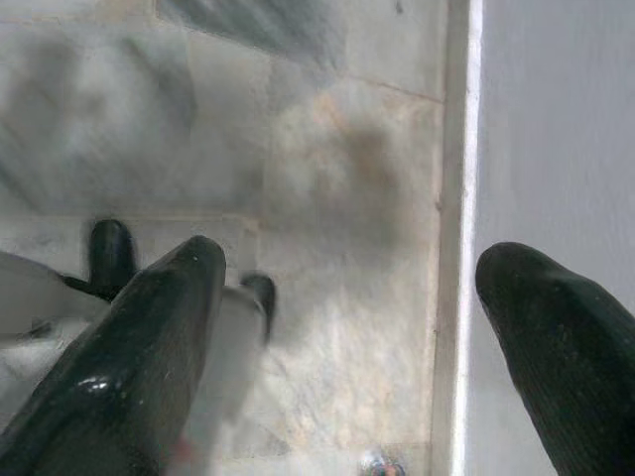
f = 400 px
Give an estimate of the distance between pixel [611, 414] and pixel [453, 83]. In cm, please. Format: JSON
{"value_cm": 66.4}
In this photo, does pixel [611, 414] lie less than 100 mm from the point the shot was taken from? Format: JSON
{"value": true}
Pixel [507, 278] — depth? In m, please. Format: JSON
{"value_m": 0.088}
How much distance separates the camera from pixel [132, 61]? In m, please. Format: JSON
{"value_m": 0.632}
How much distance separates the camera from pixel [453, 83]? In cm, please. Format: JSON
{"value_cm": 64.5}
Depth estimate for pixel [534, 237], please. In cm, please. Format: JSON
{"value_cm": 47.3}
